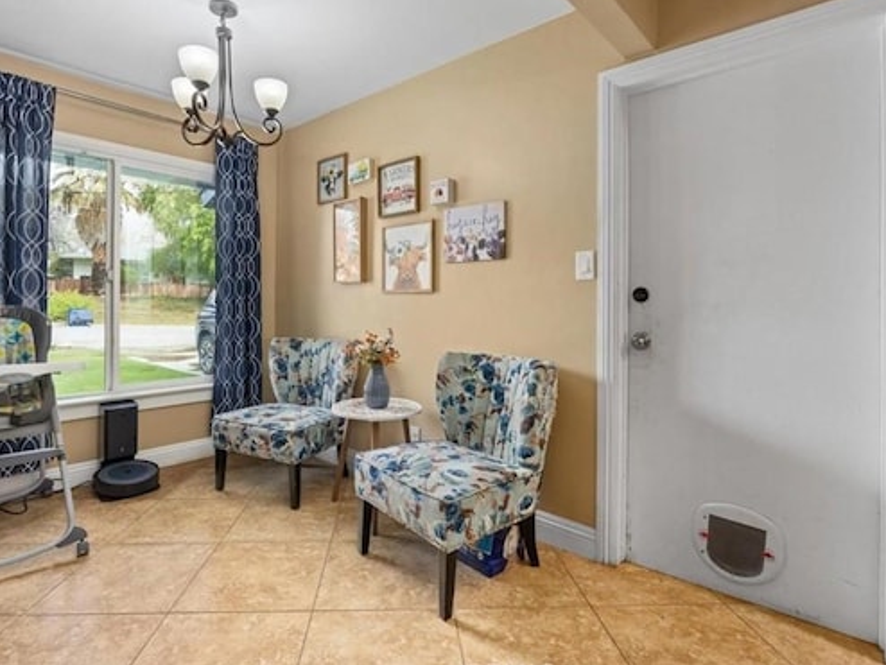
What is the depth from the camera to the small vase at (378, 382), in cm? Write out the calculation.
Edge pixels: (377, 361), (376, 409)
True size parallel to the image plane ≈ 25.7 cm
Size in the image = sqrt((377 - 376)^2 + (409 - 361)^2) = 48 px
Focal length ≈ 480 px
Distance from the camera = focal length * true size / size in the image = 480 * 25.7 / 48 = 257.0 cm
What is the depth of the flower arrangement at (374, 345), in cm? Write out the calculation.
Edge pixels: (348, 348), (398, 348)
True size parallel to the image plane ≈ 27.0 cm
Size in the image = 398 - 348 = 50 px
Distance from the camera = focal length * true size / size in the image = 480 * 27.0 / 50 = 259.2 cm
